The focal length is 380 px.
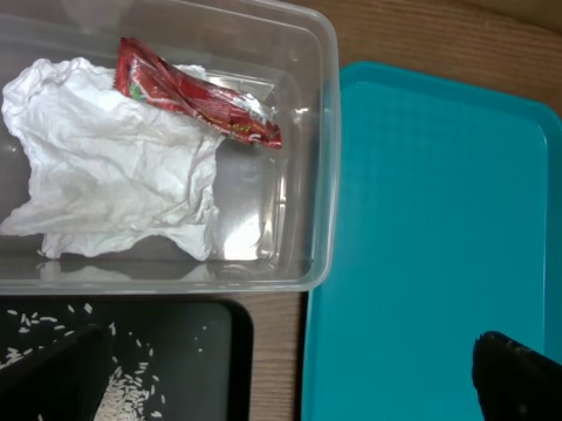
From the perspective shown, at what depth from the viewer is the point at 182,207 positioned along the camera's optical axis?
0.29 m

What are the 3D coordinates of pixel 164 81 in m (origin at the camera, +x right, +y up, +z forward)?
(-0.087, 0.097, 0.287)

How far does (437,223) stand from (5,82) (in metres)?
0.40

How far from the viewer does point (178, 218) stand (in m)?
0.29

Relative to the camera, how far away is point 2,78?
290 millimetres

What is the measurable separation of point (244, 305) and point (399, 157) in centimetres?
21.0

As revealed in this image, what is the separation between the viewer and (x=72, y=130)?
0.873ft

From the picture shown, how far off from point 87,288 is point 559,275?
0.46 metres

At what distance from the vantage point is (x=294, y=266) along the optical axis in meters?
0.34

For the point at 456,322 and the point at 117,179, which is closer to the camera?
the point at 117,179

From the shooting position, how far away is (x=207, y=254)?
306 millimetres

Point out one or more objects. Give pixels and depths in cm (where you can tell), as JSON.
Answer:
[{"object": "clear tub", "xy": [321, 139]}, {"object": "napkin", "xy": [118, 176], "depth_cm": 27.9}, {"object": "red wrapper", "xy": [193, 95], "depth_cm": 29.6}, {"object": "black tray", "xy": [211, 350], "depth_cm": 31.6}]

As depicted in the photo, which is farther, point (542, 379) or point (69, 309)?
point (69, 309)

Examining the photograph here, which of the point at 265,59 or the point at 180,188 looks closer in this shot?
the point at 180,188

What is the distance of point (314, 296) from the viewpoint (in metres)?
0.34

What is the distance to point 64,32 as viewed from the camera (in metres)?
0.29

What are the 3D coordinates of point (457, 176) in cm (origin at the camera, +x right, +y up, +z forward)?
(18.7, 3.7, 39.6)

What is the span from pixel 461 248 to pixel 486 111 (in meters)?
0.16
